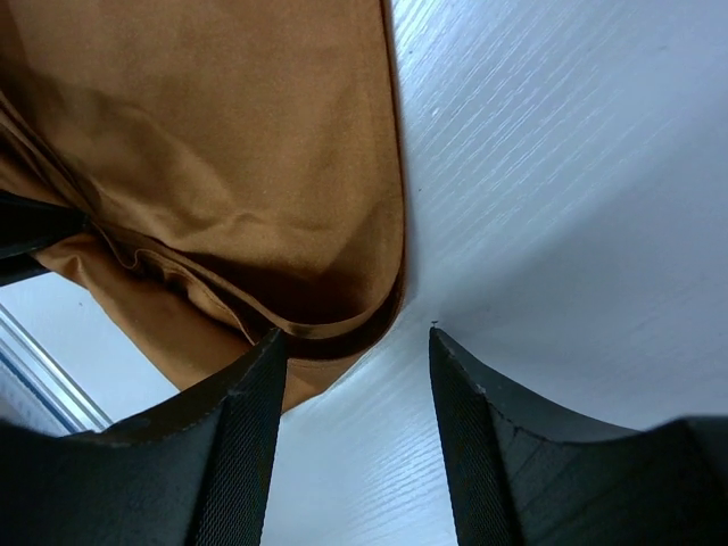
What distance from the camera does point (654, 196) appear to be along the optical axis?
0.102 m

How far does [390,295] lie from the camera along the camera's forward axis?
150 mm

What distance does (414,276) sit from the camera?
0.144m

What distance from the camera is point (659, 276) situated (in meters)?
0.109

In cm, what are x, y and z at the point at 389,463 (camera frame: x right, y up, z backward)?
(1.2, -8.2, -19.2)

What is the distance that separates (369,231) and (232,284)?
7.0 cm

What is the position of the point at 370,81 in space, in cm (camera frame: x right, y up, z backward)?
(0.2, 5.3, -12.2)

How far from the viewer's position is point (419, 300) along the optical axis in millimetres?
147

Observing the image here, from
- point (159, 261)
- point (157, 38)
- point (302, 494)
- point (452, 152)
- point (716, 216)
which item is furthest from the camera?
point (302, 494)

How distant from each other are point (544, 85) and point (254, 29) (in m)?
0.085

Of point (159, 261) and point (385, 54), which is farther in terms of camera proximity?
point (159, 261)

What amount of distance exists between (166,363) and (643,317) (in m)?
0.179

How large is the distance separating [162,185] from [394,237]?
104mm

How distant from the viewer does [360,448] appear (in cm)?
19.7

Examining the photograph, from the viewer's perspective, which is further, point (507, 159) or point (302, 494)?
point (302, 494)

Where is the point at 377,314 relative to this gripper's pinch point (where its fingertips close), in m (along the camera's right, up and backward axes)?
(0.007, 0.007, -0.007)

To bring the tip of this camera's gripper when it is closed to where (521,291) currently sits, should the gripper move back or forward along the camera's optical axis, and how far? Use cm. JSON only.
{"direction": "back", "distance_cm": 2.1}

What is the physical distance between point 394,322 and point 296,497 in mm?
147

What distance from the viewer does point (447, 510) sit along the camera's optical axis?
189mm

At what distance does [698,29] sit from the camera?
86 mm

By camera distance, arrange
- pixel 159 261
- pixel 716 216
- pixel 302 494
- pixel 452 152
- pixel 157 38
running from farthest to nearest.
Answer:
1. pixel 302 494
2. pixel 159 261
3. pixel 157 38
4. pixel 452 152
5. pixel 716 216

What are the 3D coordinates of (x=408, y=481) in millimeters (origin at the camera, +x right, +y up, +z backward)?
(20, -90, -192)

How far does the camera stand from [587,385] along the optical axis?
13.1cm

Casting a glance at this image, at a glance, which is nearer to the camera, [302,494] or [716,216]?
[716,216]

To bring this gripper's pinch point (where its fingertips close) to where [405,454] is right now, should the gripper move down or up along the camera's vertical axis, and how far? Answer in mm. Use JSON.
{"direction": "down", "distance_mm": 54}

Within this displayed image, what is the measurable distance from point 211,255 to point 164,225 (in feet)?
0.084

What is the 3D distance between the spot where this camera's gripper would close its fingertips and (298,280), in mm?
34
